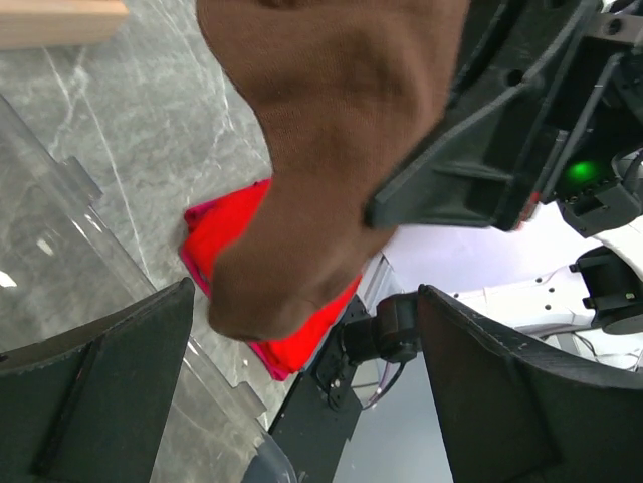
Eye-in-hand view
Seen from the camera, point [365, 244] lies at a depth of 150 mm.
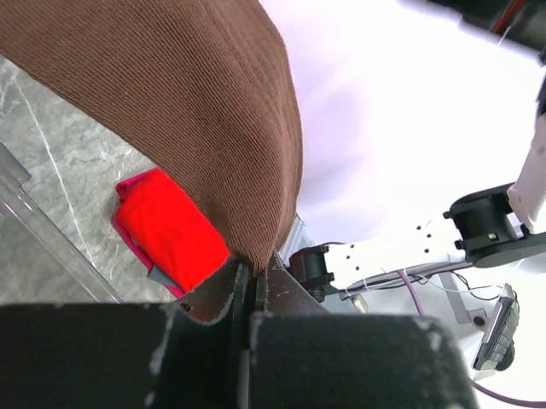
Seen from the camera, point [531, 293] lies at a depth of 793 mm.
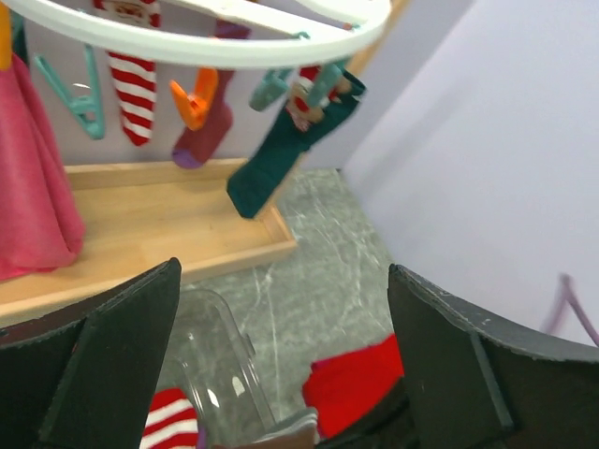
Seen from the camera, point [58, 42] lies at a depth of 466 mm.
